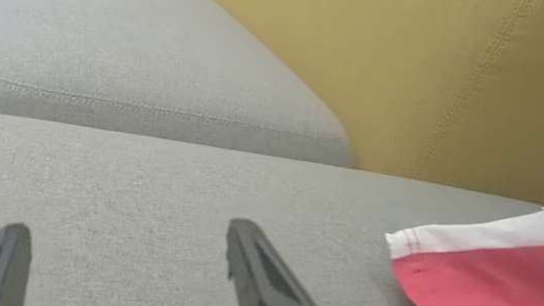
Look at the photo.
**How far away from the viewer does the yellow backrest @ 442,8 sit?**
It's roughly 29.5in from the lens.

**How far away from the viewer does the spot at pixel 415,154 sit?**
It's roughly 30.0in from the lens.

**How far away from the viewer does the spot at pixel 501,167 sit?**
It's roughly 30.7in from the lens.

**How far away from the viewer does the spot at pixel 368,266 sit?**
It's roughly 14.1in from the lens.

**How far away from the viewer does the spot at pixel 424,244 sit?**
It's roughly 13.1in from the lens.

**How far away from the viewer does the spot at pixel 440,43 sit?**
It's roughly 29.1in from the lens.

